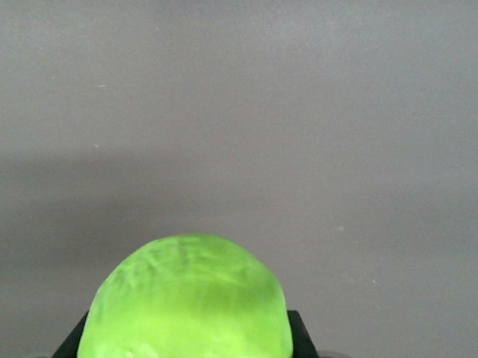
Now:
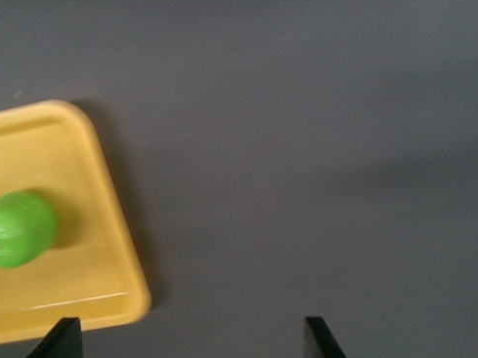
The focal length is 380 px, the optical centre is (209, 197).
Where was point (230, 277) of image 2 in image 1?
out of view
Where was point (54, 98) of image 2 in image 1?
out of view
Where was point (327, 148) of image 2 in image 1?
[78, 157]
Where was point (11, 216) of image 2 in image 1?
out of view
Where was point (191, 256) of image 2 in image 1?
out of view
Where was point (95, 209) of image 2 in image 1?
out of view
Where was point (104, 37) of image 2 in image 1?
out of view
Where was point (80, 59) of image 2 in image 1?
out of view
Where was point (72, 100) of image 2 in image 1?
out of view
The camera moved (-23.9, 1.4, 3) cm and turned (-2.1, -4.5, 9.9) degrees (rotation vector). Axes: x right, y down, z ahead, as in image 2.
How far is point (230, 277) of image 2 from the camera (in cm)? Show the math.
Match in image 1: out of view, so can't triangulate
Depth ≈ 44.8 cm
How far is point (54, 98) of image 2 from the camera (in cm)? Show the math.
Match in image 1: out of view, so can't triangulate
Depth ≈ 37.4 cm
